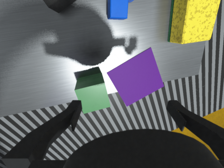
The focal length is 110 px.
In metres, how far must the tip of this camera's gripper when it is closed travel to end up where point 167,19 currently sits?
0.188

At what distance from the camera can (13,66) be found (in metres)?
0.198

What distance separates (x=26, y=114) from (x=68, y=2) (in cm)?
23.2

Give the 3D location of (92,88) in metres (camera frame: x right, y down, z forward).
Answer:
(-0.031, 0.007, 0.187)

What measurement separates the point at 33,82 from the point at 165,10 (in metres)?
0.277

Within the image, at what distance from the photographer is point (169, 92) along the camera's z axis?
28.6 cm

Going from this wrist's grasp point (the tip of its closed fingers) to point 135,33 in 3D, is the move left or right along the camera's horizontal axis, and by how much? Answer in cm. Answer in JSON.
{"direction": "right", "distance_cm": 2.9}

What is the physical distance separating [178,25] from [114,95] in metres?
0.179

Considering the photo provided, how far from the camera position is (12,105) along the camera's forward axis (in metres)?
0.228

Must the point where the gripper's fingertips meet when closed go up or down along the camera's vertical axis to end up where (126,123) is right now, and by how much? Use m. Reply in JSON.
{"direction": "down", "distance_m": 0.085}

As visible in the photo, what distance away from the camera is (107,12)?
0.618ft

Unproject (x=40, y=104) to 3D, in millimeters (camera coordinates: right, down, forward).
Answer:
(-150, 44, 237)

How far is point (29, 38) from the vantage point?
18.5 cm

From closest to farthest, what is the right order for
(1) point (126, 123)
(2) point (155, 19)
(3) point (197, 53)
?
(2) point (155, 19), (3) point (197, 53), (1) point (126, 123)

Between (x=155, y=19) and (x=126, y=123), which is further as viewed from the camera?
(x=126, y=123)

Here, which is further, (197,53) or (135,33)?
(197,53)

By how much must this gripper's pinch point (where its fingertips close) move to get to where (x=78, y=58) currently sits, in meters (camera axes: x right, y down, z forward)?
(-0.076, -0.070, 0.086)

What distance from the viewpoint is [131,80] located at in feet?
0.816

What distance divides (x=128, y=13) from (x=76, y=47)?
10.8 centimetres

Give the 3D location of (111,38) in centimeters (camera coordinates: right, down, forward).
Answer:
(-0.1, -8.3, 20.7)

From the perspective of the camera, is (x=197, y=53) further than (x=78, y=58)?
Yes

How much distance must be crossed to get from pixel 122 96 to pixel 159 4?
0.189m

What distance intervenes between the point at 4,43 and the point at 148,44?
0.248m

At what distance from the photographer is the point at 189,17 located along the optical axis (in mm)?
175

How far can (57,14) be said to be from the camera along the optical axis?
7.00 inches

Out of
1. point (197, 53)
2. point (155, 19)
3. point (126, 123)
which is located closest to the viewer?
point (155, 19)

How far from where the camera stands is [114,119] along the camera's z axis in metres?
0.292
